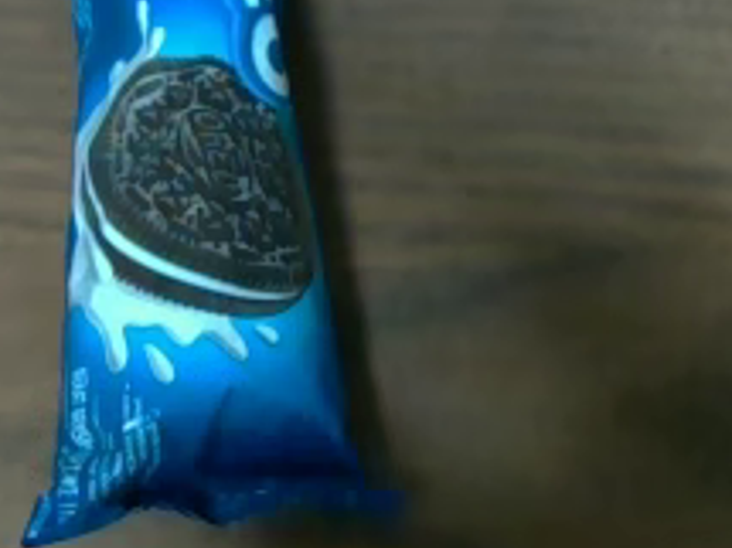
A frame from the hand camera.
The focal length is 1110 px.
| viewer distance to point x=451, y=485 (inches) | 7.9 |
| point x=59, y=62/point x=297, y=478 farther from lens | point x=59, y=62 |
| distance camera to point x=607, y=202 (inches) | 8.5 |
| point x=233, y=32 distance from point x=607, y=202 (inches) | 3.1 |
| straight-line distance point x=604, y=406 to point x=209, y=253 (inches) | 3.0 |
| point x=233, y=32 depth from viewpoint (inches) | 7.5 |
